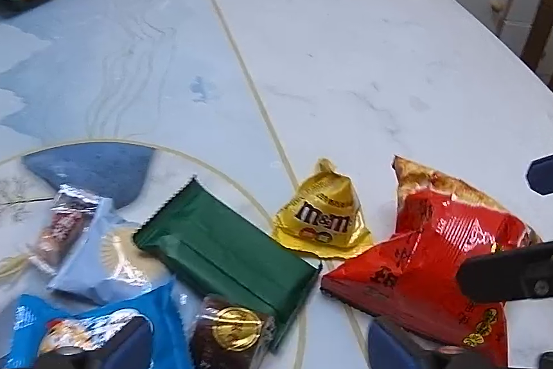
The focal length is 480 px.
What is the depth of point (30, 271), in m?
0.244
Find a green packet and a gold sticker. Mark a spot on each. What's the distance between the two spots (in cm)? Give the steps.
Green packet: at (227, 261), depth ~ 23.6 cm
Gold sticker: at (230, 339), depth ~ 20.0 cm
Difference in the image plane ~ 3.0 cm
Depth difference = 23.6 - 20.0 = 3.6 cm
Straight-line distance = sqrt(difference in the image plane**2 + depth difference**2) = sqrt(3.0**2 + 3.6**2) = 4.7 cm
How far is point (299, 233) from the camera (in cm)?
26.1
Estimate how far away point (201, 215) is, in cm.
25.1
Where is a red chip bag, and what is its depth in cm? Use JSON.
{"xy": [426, 265], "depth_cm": 20.9}
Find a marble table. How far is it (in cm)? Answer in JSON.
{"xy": [394, 40], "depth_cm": 45.0}
